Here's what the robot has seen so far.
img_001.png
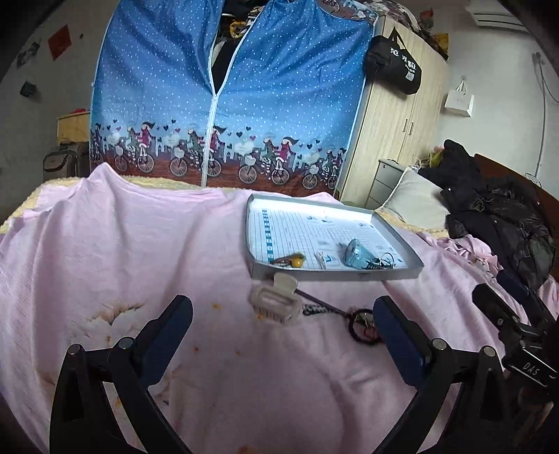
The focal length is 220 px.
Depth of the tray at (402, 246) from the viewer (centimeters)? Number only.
44.7
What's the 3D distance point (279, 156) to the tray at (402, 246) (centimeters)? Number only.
79.4
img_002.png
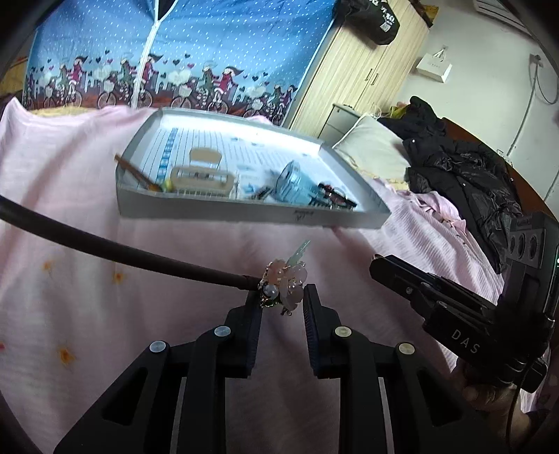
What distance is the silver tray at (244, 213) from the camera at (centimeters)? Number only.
19.9
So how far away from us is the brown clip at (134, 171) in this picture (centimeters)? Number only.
16.3
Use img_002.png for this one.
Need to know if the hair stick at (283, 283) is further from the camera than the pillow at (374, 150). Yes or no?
no
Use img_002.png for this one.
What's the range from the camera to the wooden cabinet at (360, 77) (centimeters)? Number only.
96.7
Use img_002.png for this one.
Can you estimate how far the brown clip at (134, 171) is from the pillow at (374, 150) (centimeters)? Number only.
79.7
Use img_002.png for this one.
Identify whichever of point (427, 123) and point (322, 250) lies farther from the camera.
point (427, 123)
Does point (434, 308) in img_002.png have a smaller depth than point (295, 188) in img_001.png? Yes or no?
yes
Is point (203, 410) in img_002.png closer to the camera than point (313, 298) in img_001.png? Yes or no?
yes
